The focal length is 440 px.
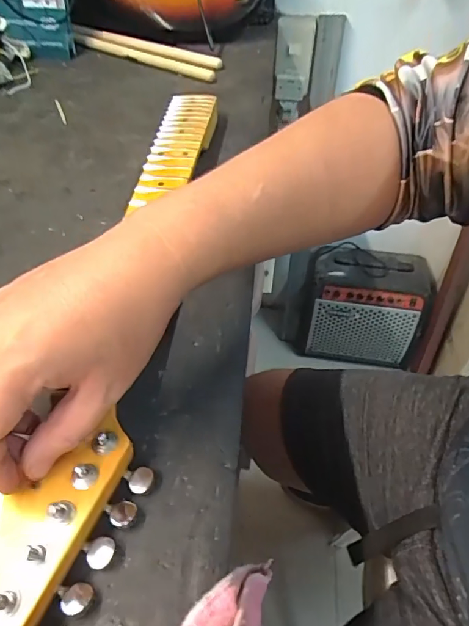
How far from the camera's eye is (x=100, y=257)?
0.800 feet

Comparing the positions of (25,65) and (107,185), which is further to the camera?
(25,65)

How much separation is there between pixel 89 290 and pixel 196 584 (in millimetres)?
169

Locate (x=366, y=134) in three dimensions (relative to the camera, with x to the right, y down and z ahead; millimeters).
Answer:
(90, -118, 328)

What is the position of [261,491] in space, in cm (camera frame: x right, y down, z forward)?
(6.1, 42.1, 97.8)

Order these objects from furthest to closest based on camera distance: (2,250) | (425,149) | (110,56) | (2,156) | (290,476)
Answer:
(110,56)
(290,476)
(2,156)
(2,250)
(425,149)

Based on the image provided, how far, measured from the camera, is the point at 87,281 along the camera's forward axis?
0.23 meters

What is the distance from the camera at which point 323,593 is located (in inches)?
35.11

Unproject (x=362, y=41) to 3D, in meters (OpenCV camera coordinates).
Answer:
(0.255, -0.531, 0.993)

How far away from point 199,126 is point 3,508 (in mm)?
456

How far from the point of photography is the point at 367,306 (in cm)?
118.9

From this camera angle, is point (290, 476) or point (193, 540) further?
point (290, 476)

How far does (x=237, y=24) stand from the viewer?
2.728ft

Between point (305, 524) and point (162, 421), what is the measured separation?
0.80 meters

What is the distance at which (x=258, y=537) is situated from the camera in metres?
0.95

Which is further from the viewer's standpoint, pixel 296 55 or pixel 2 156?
pixel 296 55

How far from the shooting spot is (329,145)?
1.032 ft

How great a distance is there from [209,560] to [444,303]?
1.03 metres

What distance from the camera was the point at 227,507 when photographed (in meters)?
0.26

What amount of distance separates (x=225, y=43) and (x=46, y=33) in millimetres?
283

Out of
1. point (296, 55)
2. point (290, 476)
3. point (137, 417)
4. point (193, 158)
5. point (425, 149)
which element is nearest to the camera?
point (137, 417)

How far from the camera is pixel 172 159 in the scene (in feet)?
1.62

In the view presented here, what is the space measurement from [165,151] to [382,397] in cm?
37.7
